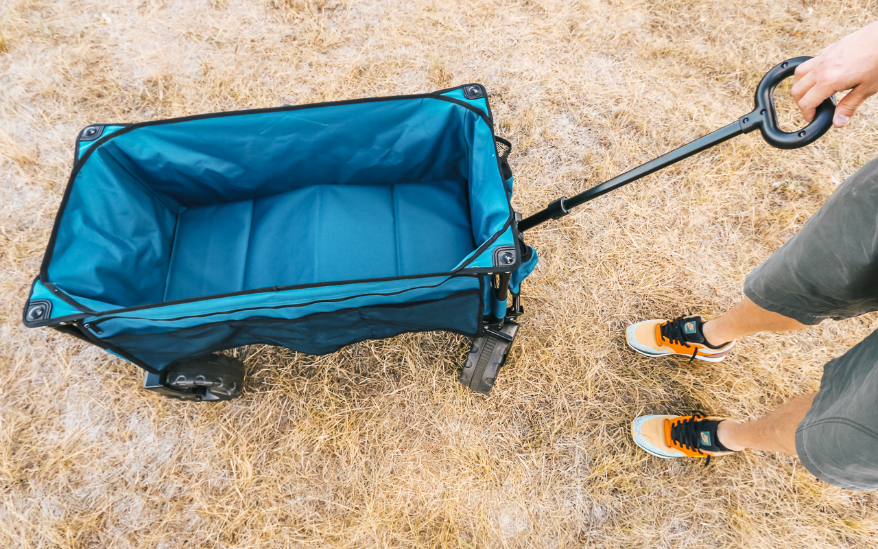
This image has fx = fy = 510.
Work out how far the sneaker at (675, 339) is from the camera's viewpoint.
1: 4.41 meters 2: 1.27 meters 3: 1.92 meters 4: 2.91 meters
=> 2: 1.27 meters
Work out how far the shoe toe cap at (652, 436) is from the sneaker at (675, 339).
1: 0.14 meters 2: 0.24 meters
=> 2: 0.24 meters
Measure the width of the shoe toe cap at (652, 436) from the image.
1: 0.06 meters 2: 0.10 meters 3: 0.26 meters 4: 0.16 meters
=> 2: 0.10 meters
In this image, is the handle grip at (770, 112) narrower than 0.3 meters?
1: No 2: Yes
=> 2: Yes
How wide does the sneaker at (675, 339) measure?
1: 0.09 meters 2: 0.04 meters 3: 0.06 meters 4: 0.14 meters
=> 1: 0.09 meters
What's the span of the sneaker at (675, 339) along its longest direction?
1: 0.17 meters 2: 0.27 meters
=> 2: 0.27 meters
